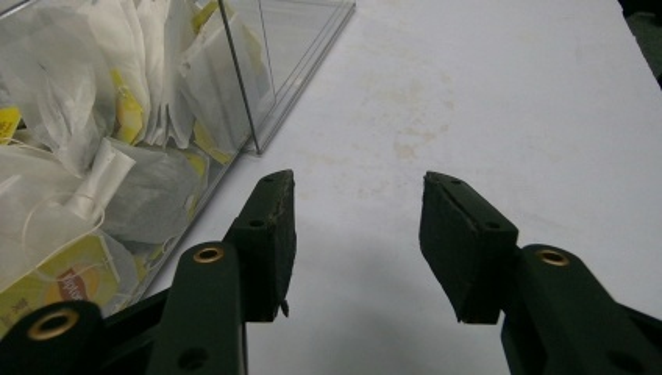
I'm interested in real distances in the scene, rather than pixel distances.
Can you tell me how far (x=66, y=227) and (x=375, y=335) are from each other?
0.11m

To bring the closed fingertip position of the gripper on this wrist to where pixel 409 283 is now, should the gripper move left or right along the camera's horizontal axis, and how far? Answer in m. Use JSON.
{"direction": "right", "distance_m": 0.023}

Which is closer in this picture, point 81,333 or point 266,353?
point 81,333

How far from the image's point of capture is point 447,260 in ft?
0.28

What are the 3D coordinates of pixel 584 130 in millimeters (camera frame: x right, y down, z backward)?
(143, -32, -189)

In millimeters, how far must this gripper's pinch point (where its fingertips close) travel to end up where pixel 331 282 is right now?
42

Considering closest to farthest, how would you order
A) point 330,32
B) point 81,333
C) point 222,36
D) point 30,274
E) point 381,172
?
point 81,333, point 30,274, point 222,36, point 381,172, point 330,32

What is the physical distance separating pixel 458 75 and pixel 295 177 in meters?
0.13

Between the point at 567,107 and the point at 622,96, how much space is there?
1.50 inches

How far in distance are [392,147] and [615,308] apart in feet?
0.45

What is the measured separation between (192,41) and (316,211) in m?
0.09

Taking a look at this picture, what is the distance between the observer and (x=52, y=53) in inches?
3.96

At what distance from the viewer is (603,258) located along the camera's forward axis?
14.1 cm

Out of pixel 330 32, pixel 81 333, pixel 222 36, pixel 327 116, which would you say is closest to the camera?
pixel 81 333

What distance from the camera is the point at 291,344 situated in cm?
12.4

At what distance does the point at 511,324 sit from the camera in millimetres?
70

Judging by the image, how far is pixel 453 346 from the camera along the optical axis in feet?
0.40

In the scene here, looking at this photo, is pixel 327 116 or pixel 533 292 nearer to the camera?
pixel 533 292

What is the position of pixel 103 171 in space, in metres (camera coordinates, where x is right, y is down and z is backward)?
(-0.072, -0.005, -0.108)

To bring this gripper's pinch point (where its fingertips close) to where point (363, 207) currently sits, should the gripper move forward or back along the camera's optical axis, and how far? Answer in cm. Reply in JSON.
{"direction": "forward", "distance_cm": 4.8}

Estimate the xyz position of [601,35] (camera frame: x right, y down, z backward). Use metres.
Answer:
(0.202, -0.113, -0.251)

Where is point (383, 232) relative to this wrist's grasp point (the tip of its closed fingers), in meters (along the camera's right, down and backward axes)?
(0.015, 0.014, -0.040)

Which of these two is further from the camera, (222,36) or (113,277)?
(222,36)

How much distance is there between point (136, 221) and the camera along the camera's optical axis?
4.88 inches

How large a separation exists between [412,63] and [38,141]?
21.0 cm

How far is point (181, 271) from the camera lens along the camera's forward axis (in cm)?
6.4

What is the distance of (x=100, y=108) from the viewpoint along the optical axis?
114 mm
